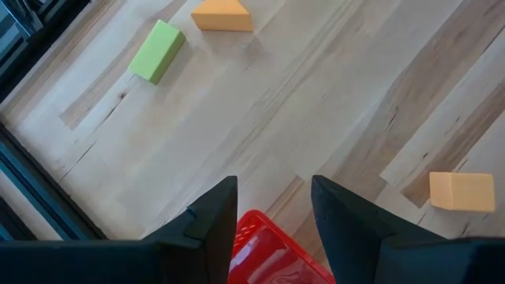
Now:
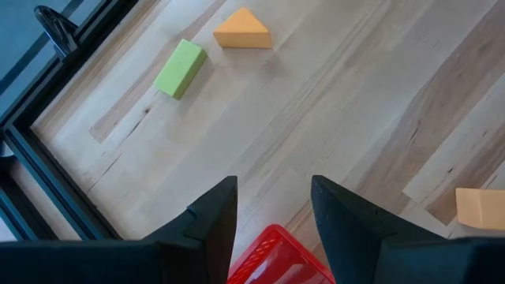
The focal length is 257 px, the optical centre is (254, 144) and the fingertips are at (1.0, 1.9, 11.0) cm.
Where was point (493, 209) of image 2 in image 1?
[463, 191]
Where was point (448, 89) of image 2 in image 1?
[425, 75]
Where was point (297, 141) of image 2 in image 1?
[278, 127]
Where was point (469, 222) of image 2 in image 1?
[441, 205]
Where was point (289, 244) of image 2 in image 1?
[269, 231]
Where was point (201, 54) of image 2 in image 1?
[179, 36]
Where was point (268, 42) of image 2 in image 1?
[249, 25]
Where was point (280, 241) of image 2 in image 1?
[260, 227]
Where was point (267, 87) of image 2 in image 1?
[248, 72]
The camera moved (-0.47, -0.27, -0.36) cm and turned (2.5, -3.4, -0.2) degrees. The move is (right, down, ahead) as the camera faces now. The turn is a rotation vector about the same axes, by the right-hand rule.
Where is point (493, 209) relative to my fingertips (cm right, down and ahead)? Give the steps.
Same point in image 1: (463, 191)
Lens distortion: small
Without the rotation = (463, 191) rotated by (-2.5, 3.4, 0.2) degrees = (492, 206)
Shift in y = 206 - 209 = -3 px, too small to triangulate
Depth ≈ 18.7 cm
Right of the camera ≈ 17.7 cm
Down from the camera ≈ 4.8 cm
From the fingertips = (right, down, depth) - fingertips = (17.7, 4.8, 18.7) - (1.0, 1.9, 11.0) = (16.7, 2.9, 7.7) cm
Between the fingers? no
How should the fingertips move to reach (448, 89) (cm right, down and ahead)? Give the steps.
Same point in image 1: (425, 75)
Lens distortion: small
Without the rotation = (425, 75) rotated by (-2.5, 3.4, 0.2) degrees = (446, 85)
Shift in y = 85 - 89 = -4 px, too small to triangulate
Depth ≈ 23.4 cm
Right of the camera ≈ 18.0 cm
Down from the camera ≈ -5.1 cm
From the fingertips = (right, down, depth) - fingertips = (18.0, -5.1, 23.4) - (1.0, 1.9, 11.0) = (17.0, -7.0, 12.4) cm
Between the fingers? no
